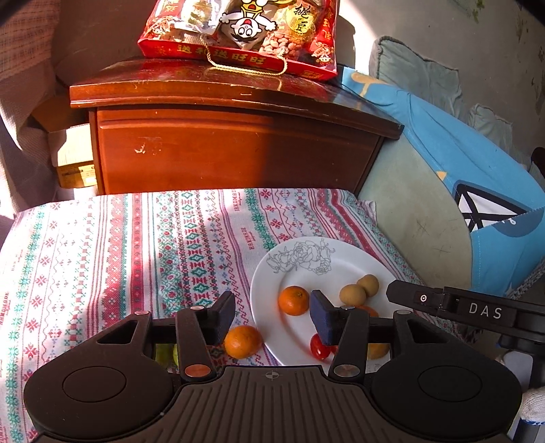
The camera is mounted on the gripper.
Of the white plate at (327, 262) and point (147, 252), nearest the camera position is point (147, 252).
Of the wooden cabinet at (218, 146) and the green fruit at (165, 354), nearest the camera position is the green fruit.
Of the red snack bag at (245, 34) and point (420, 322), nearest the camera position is point (420, 322).
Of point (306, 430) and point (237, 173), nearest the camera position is point (306, 430).
